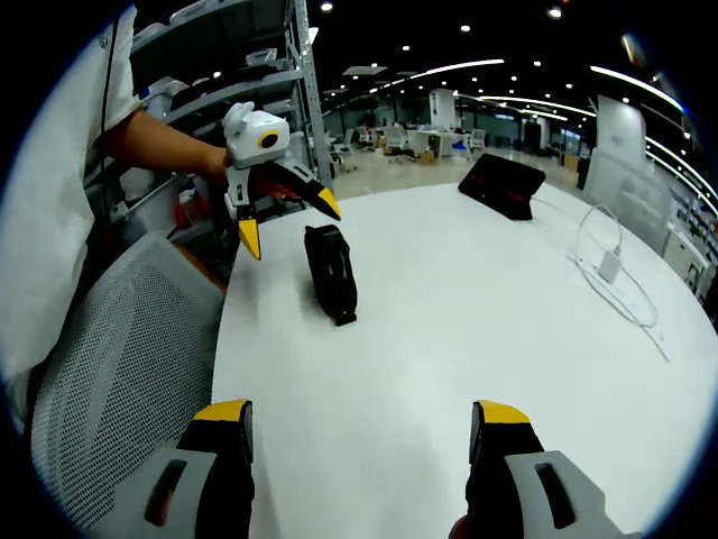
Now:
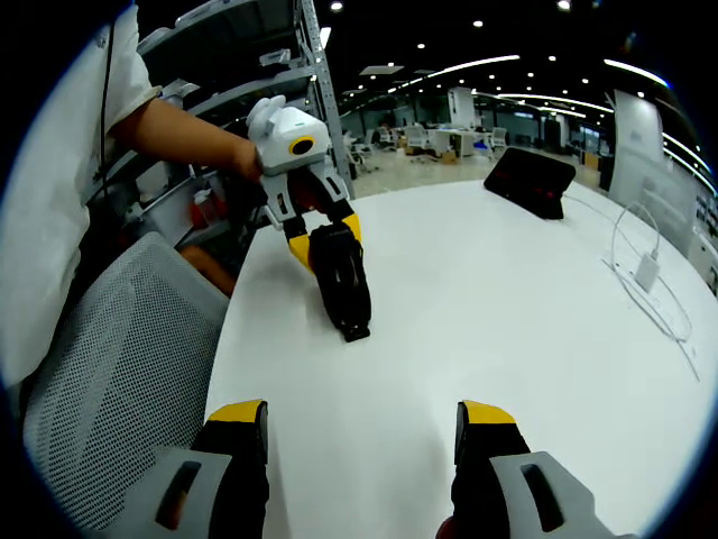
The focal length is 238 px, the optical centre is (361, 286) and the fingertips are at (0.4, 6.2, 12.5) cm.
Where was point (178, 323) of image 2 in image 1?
[178, 319]
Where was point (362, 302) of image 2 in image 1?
[350, 292]
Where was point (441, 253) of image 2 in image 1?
[418, 251]
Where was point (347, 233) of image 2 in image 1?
[336, 233]
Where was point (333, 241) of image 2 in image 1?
[326, 240]
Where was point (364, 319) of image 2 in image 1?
[351, 306]
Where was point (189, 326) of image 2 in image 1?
[188, 321]
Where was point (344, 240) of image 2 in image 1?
[335, 240]
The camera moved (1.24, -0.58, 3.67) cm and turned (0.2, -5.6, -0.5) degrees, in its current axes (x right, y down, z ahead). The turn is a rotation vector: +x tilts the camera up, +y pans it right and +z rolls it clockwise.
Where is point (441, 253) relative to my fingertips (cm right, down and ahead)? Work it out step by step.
Same point in image 1: (418, 251)
Lens distortion: small
Without the rotation = (418, 251) rotated by (-0.2, 5.6, 0.5) degrees = (444, 251)
Shift in x = 444 - 441 = 3 px, too small to triangulate
Depth by eye: about 30.9 cm
Right of the camera: about 10.8 cm
Down from the camera: about -4.6 cm
From the fingertips = (right, down, depth) - fingertips = (10.8, -4.6, 30.9) - (0.4, 6.2, 12.5) = (10.4, -10.8, 18.4) cm
Between the fingers? no
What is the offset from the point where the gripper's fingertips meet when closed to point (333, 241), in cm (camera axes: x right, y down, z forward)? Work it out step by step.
Same point in image 1: (326, 240)
Lens distortion: small
Without the rotation = (326, 240) rotated by (-0.2, 5.6, 0.5) degrees = (350, 241)
Shift in x = 350 - 333 = 17 px
Pixels from centre = 350 - 361 = -11 px
Depth = (focal length * move right - pixels from centre * move ahead) / shift = (238 * 1.24 - (-11) * 3.67) / 17 = (295.12 - (-40.37)) / 17 = 335.49 / 17 = 19.7 cm
Right of the camera = (x - centre x) * depth / focal length = (333 - 361) * 19.7 / 238 = -2.3 cm
Down from the camera = (y - centre y) * depth / focal length = (241 - 286) * 19.7 / 238 = -3.7 cm
From the fingertips = (right, down, depth) - fingertips = (-2.3, -3.7, 19.7) - (0.4, 6.2, 12.5) = (-2.7, -9.9, 7.2) cm
Between the fingers? no
